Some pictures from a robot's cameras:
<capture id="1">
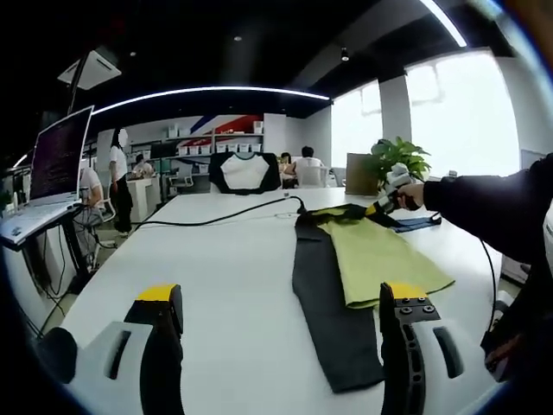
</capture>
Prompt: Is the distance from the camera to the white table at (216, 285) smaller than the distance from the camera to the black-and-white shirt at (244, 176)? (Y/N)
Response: Y

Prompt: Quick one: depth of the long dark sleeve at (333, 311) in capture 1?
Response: 0.181 metres

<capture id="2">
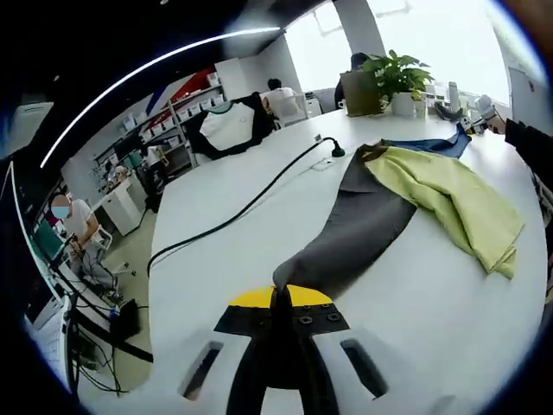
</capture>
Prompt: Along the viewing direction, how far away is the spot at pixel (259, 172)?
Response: 0.512 metres

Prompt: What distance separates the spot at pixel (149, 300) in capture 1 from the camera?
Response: 0.069 metres

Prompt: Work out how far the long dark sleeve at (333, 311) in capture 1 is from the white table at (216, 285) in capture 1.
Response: 0.161 metres

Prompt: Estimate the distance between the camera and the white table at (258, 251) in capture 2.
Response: 0.263 metres

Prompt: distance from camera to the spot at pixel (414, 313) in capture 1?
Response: 0.062 metres

